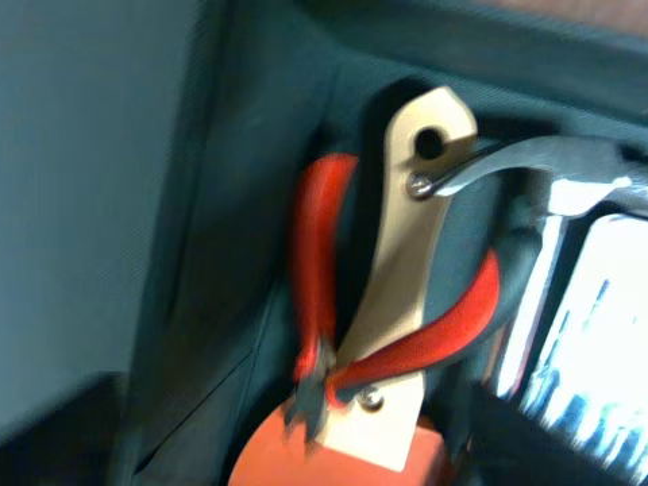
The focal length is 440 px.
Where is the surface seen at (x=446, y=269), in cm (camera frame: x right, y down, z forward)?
(4.0, 0.9, 14.9)

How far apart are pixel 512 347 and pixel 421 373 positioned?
0.097 feet

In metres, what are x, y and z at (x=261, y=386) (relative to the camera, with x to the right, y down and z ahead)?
(-0.026, 0.058, 0.176)

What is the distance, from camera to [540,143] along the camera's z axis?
12.3 cm

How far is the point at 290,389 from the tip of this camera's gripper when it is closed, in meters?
0.083

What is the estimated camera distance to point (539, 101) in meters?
0.138

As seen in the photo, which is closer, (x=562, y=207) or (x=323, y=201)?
(x=562, y=207)

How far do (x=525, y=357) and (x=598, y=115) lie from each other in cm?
7.7

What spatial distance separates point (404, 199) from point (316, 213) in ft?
0.097

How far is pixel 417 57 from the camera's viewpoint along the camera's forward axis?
5.24 inches

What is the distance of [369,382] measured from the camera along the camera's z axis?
0.140 m

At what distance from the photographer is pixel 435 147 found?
0.138 m

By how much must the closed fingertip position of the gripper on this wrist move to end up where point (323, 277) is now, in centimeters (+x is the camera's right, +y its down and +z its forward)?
(0.7, -2.2, 5.6)

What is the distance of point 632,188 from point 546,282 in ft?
0.113

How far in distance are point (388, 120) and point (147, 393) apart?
11.0 centimetres

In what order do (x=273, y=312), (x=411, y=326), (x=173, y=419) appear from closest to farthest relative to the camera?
(x=173, y=419) → (x=411, y=326) → (x=273, y=312)

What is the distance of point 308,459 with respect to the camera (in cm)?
16.3

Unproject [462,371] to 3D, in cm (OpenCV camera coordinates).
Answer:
(4.6, 4.3, 14.9)

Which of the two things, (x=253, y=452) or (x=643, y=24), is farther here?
(x=253, y=452)

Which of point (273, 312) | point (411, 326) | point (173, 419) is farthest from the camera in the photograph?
point (273, 312)

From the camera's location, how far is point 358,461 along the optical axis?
0.518 feet

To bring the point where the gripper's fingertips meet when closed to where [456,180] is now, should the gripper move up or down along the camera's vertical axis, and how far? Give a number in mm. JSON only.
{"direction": "up", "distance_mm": 52}

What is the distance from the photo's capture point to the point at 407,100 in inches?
5.73

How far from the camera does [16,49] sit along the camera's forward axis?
166mm

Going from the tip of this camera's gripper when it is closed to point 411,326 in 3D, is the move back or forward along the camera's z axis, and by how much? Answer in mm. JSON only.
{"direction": "forward", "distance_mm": 48}

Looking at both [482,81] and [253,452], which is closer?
[482,81]

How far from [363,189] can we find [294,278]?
3.9 centimetres
